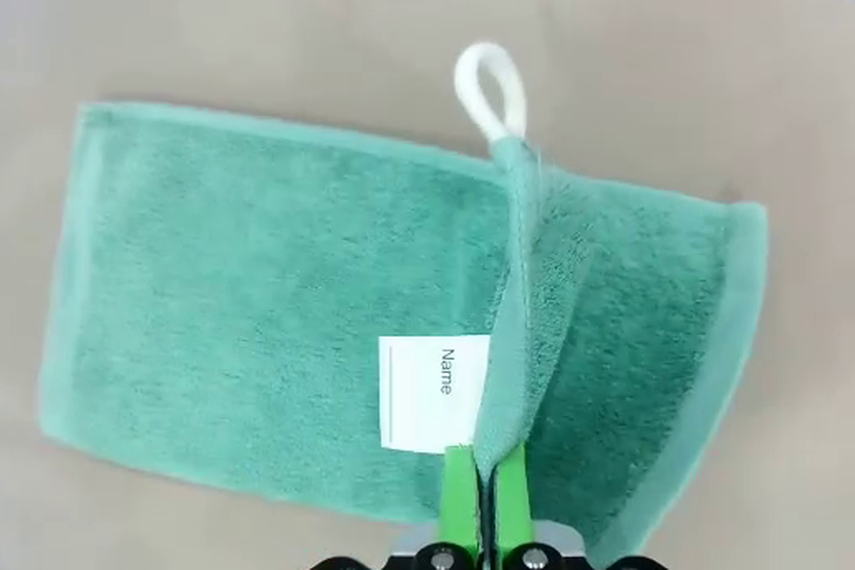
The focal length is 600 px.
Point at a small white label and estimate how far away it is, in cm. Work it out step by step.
Location: (431, 376)
Endpoints: (434, 337), (434, 453)
Size in pixels = 453 - 337 = 116 px
Physical size ~ 2.9 cm
Distance = focal length * physical size / size in pixels = 600 * 2.9 / 116 = 15.0 cm
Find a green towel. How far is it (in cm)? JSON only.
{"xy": [241, 252], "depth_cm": 26.0}
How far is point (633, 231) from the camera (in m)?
0.258
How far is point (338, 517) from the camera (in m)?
0.288
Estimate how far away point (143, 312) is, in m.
0.264
